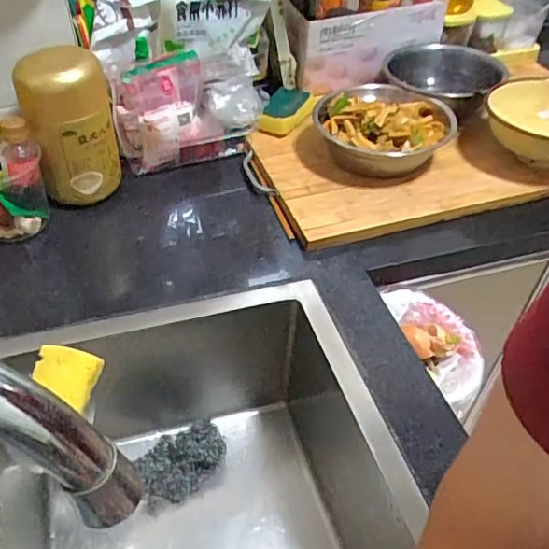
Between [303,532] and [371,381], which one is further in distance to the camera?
[303,532]

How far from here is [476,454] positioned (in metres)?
0.347

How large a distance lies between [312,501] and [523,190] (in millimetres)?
490

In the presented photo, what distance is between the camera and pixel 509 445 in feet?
1.087

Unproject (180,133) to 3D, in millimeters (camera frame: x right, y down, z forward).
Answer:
(-130, -193, 762)

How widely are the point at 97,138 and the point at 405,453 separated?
0.500 metres

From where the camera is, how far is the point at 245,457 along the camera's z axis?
0.711 meters

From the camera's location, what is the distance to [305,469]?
711 mm

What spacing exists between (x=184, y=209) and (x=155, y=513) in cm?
42.7

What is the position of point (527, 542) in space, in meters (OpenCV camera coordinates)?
(0.137, 0.147, 0.323)

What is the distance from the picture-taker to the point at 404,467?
1.654ft

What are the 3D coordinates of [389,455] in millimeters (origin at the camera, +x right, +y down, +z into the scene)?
(101, 161, 512)

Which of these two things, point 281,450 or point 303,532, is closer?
point 303,532

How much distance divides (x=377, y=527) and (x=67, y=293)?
19.89 inches

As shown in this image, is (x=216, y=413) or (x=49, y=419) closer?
(x=49, y=419)

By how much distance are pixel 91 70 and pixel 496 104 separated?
54.3 cm

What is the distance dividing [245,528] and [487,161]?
1.909 feet

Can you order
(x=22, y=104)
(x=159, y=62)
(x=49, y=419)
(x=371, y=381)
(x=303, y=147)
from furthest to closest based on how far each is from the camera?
(x=303, y=147) → (x=159, y=62) → (x=22, y=104) → (x=371, y=381) → (x=49, y=419)

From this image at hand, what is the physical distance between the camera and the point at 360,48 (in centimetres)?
90.3

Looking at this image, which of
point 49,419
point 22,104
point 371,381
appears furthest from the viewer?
point 22,104

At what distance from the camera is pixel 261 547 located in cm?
63.9

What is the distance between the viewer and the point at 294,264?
0.691m

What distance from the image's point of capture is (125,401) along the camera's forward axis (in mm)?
726
